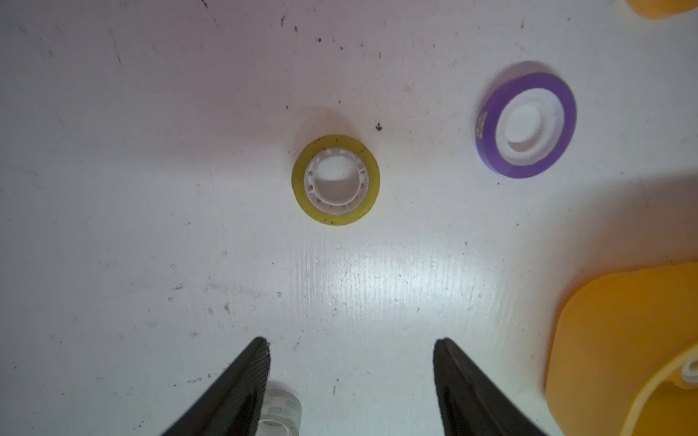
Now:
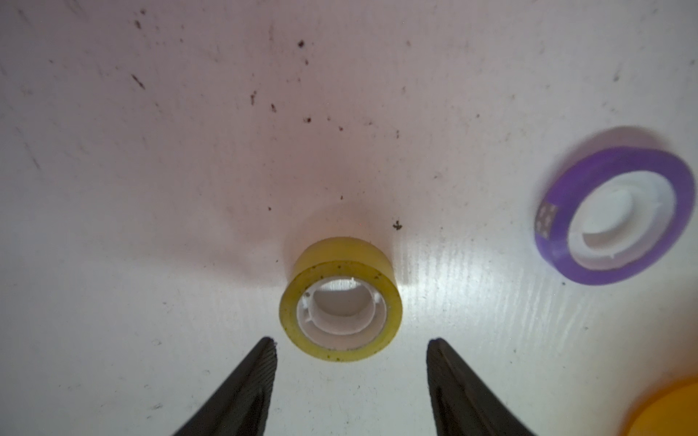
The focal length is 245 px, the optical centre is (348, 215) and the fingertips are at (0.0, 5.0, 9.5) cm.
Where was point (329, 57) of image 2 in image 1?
out of view
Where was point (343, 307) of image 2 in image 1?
[336, 194]
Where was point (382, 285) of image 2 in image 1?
[366, 157]
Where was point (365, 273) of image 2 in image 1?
[355, 147]
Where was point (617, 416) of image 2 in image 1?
[547, 308]
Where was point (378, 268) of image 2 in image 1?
[364, 146]
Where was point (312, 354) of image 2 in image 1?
[313, 216]
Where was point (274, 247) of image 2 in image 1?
[288, 140]
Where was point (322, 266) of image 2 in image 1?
[324, 140]
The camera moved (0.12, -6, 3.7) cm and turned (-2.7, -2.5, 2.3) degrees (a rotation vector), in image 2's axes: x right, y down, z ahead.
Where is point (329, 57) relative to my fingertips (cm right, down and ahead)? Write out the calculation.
Same point in image 1: out of view, so can't triangulate
Depth ≈ 8.2 cm
Right of the camera ≈ -0.7 cm
Down from the camera ≈ -5.0 cm
Offset = (right, down, depth) − fingertips = (-0.7, -5.0, 8.2) − (0.0, 5.0, 9.5) = (-0.7, -10.0, -1.3) cm
If I closed now, would that point be between the fingertips? no
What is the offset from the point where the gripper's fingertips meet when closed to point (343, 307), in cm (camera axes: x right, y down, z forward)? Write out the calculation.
Same point in image 1: (336, 194)
Lens distortion: small
With the camera's turn undone = (336, 194) rotated by (2.7, 2.5, -2.3) degrees = (346, 183)
Disparity in y = 183 − 307 = -124 px
Pixels from centre = 183 − 215 = -32 px
Depth = (focal length × move down − pixels from centre × move ahead) ÷ disparity = (245 × (-6) − (-32) × 3.7) ÷ (-124) = (-1470 − (-118.4)) ÷ (-124) = -1351.6 ÷ (-124) = 10.9 cm
Right of the camera ≈ -0.3 cm
Down from the camera ≈ 3.8 cm
Offset = (right, down, depth) − fingertips = (-0.3, 3.8, 10.9) − (0.0, 5.0, 9.5) = (-0.3, -1.2, 1.4) cm
If I closed now, would that point be between the fingertips? no
